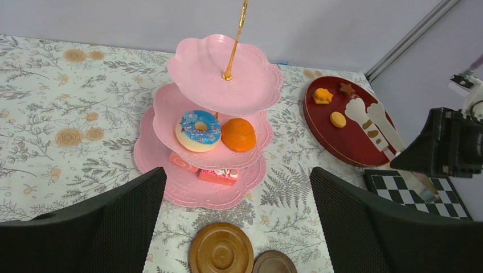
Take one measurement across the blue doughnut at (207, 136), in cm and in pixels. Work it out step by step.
True size ~ 6.2 cm
Edges: (181, 119), (220, 134)
Size in pixels = sqrt((220 - 181)**2 + (134 - 119)**2) = 42 px
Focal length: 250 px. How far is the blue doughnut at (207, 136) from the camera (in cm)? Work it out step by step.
Depth = focal length * true size / size in pixels = 250 * 6.2 / 42 = 36.9 cm
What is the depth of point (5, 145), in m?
0.389
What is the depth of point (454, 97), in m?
0.679
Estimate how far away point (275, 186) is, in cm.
51.4
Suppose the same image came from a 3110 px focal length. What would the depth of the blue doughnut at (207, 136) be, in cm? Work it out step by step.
Depth = focal length * true size / size in pixels = 3110 * 6.2 / 42 = 459.1 cm
